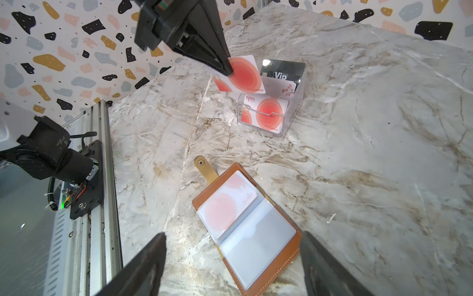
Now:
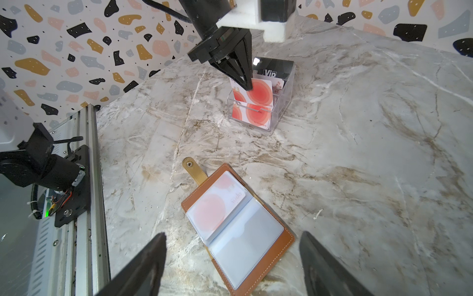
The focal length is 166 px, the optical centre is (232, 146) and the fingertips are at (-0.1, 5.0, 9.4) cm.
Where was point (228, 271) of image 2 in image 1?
[238, 271]
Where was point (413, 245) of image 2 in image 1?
[433, 254]
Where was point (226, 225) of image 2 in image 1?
[237, 224]
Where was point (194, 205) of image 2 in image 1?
[205, 203]
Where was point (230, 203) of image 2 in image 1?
[241, 203]
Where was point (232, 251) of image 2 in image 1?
[243, 251]
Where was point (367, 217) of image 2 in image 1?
[384, 224]
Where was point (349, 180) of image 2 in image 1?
[365, 185]
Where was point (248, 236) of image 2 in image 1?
[259, 237]
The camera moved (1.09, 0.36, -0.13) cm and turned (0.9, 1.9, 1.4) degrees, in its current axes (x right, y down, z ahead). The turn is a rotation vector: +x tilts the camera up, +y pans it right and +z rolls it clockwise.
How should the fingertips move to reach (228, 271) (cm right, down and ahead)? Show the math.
Same point in image 1: (238, 271)
Lens distortion: small
Corrected for the turn = (238, 271) rotated by (-0.9, -1.9, -1.4) degrees = (236, 275)
Parallax in x = 236 - 228 = 8 px, too small to triangulate
Depth by eye ≈ 21.5 cm
Right of the camera ≈ -0.6 cm
Down from the camera ≈ 15.2 cm
Offset = (right, down, depth) - fingertips = (-0.6, 15.2, 21.5) - (-0.1, 5.0, 9.4) = (-0.5, 10.2, 12.1) cm
Between the fingers? no
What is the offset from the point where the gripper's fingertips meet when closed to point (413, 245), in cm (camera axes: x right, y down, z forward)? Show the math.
Same point in image 1: (433, 254)
Lens distortion: small, but non-square pixels can throw off triangulation
Depth by eye ≈ 18.9 cm
Right of the camera ≈ 20.7 cm
Down from the camera ≈ 10.6 cm
Offset = (right, down, depth) - fingertips = (20.7, 10.6, 18.9) - (-0.1, 5.0, 9.4) = (20.8, 5.6, 9.5) cm
Between the fingers? no
